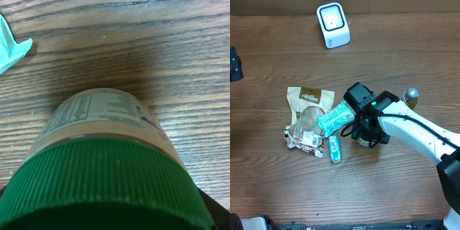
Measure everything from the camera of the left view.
How much should the hand move in the plane at right angles to the fingers to point right at the ribbed green lid seen at (94, 185)? In millimeters, please. Return JSON. Count right and down as positive. Answer: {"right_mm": -2, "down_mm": -34}
